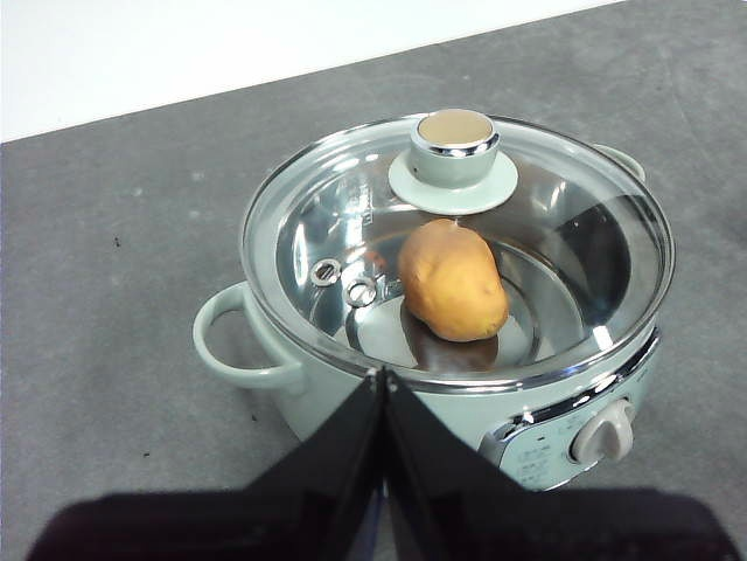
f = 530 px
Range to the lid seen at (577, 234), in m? 0.365 meters or so.
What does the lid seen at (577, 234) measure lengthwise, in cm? It's about 23.6 centimeters long.
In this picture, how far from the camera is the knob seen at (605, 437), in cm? Approximately 26.9 centimeters.
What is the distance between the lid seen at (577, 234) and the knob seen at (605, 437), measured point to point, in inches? It's about 5.9 inches.
